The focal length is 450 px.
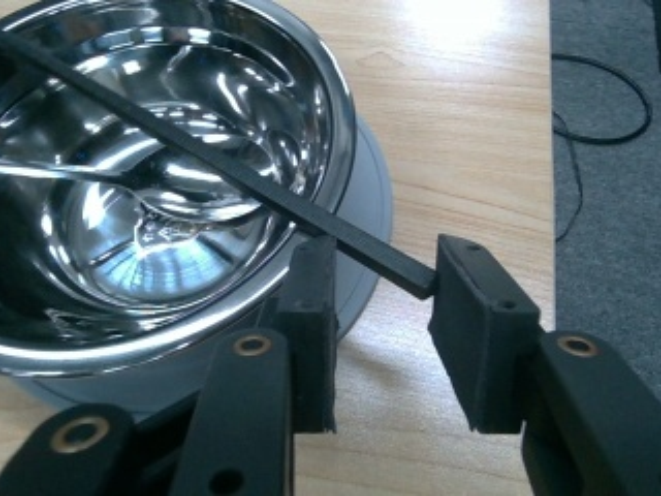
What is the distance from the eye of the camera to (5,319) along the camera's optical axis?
12.0cm

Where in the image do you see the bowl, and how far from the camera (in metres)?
(114, 257), 0.163 metres

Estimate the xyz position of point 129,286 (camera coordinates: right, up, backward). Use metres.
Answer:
(-0.070, -0.013, -0.159)

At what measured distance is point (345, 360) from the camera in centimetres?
14.9

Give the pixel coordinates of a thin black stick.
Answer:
(224, 168)

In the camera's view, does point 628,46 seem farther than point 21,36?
Yes

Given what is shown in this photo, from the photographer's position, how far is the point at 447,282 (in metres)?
0.091

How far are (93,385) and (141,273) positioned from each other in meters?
0.039

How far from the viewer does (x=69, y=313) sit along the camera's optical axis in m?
0.137

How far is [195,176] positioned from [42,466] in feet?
0.391

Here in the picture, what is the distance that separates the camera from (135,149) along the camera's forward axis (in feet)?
0.555

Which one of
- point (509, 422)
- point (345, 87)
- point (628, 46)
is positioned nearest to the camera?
point (509, 422)

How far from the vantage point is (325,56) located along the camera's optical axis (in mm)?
140

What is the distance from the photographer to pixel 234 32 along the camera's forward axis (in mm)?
160

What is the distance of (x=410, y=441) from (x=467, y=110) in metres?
0.137

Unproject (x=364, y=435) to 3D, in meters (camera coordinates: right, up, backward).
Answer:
(0.011, -0.058, -0.139)

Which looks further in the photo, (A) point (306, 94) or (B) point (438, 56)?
(B) point (438, 56)

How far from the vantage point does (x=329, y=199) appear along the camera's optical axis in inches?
3.80
